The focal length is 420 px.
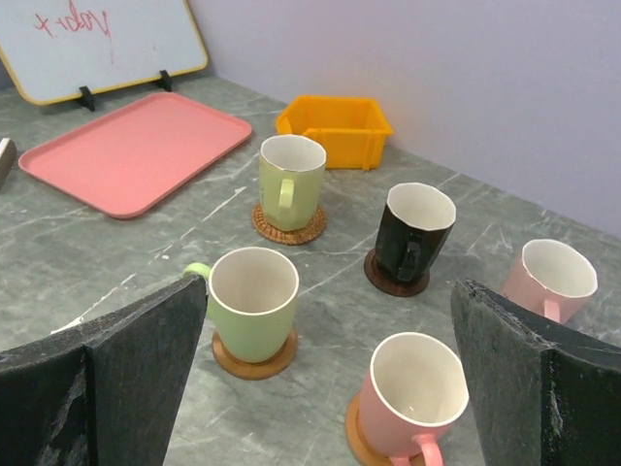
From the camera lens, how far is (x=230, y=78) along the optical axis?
3.037ft

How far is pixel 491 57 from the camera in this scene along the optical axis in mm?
627

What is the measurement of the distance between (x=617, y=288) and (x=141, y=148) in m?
0.764

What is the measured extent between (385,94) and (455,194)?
8.76 inches

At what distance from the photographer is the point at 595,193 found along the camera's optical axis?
65.1 centimetres

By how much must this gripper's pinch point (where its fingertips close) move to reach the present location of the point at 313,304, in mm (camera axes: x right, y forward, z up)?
(-2, 361, -68)

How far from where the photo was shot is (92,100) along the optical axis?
75.9 centimetres

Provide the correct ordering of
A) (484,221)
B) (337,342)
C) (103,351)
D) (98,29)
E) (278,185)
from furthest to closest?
(98,29) → (484,221) → (278,185) → (337,342) → (103,351)

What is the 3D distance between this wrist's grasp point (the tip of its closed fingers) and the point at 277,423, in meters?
0.305

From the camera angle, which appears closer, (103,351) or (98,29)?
(103,351)

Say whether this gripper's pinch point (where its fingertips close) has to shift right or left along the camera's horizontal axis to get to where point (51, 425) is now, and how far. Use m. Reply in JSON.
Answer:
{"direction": "left", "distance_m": 0.050}

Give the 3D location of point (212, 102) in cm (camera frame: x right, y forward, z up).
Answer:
(-19.0, 84.2, 25.6)

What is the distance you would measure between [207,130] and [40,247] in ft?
1.084

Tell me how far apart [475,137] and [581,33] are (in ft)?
0.697

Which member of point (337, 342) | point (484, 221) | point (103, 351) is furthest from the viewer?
point (484, 221)

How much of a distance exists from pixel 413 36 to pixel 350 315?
468 mm

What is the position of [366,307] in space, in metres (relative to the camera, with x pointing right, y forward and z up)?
(0.069, 0.514, -0.091)

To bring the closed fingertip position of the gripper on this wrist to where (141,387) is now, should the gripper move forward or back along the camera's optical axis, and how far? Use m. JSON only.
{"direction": "back", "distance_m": 0.044}

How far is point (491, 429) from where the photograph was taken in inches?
4.07

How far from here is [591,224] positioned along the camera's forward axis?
2.227 feet

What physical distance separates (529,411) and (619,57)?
0.657 metres

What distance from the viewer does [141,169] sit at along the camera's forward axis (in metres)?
0.663

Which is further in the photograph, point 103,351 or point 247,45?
point 247,45

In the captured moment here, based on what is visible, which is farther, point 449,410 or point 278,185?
point 278,185

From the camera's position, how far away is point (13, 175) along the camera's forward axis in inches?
24.74

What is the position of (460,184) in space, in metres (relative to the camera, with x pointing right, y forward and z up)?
(0.265, 0.724, 0.085)

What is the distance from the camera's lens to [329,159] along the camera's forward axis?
699 millimetres
